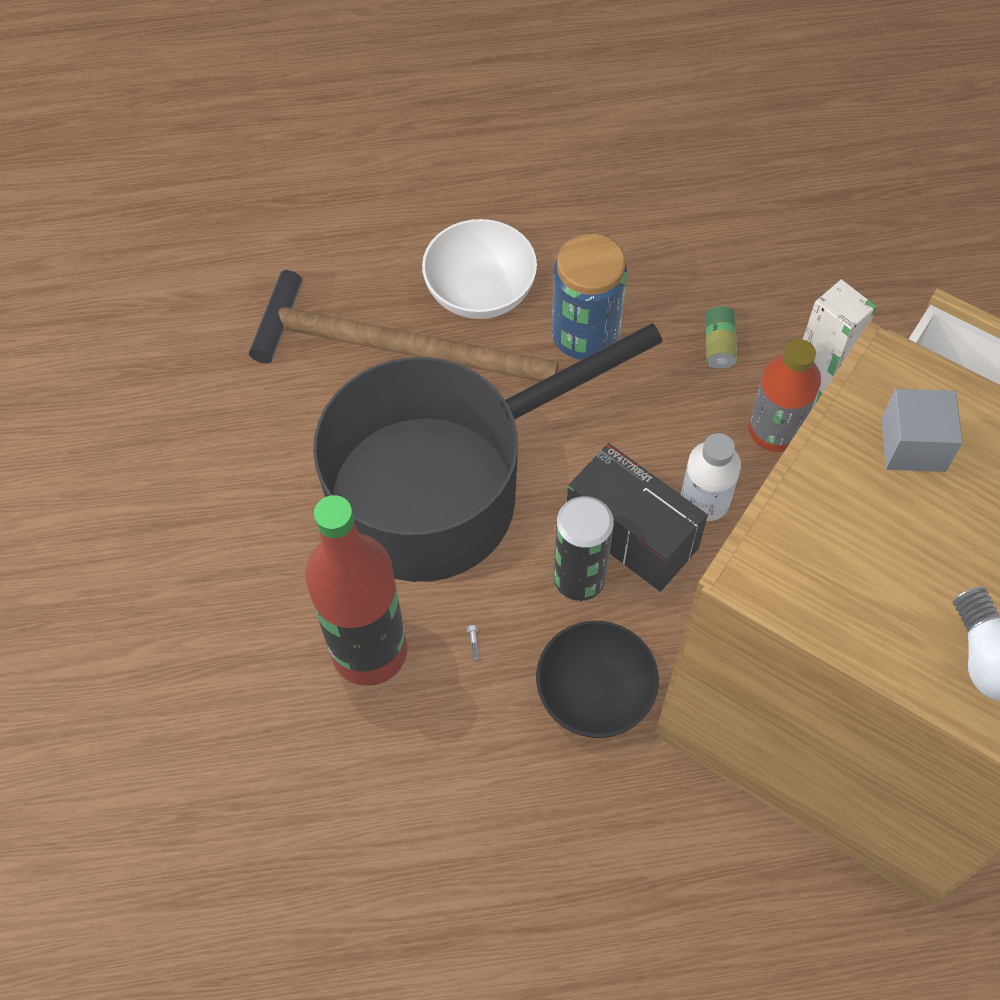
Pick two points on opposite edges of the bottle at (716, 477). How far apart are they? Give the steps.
Physical span ≈ 5.1 cm
Endpoints: (686, 469), (736, 483)
Apparent span = √((736 - 686)² + (483 - 469)²) = 52 px
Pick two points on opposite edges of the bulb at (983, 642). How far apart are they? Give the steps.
Physical span ≈ 8.0 cm
Endpoints: (971, 588), (997, 700)
Apparent span = √((997 - 971)² + (700 - 588)²) = 115 px
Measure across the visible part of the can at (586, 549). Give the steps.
Physical span ≈ 5.1 cm
Endpoints: (555, 545), (609, 552)
Apparent span = √((609 - 555)² + (552 - 545)²) = 54 px
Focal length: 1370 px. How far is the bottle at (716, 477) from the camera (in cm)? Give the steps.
Depth = focal length · physical span / apparent span = 1370 · 5.1 / 52 = 134.4 cm
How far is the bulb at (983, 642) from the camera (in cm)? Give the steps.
Depth = focal length · physical span / apparent span = 1370 · 8.0 / 115 = 95.3 cm
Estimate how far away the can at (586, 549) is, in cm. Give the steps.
Depth = focal length · physical span / apparent span = 1370 · 5.1 / 54 = 129.4 cm
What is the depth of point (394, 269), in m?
1.57
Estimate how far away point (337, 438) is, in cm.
140.8
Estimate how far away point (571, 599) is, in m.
1.38
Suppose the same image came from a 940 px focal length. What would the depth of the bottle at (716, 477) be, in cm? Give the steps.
Depth = focal length · physical span / apparent span = 940 · 5.1 / 52 = 92.2 cm
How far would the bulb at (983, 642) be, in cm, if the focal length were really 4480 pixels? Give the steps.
Depth = focal length · physical span / apparent span = 4480 · 8.0 / 115 = 311.7 cm
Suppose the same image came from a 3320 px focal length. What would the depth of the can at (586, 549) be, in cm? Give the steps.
Depth = focal length · physical span / apparent span = 3320 · 5.1 / 54 = 313.6 cm
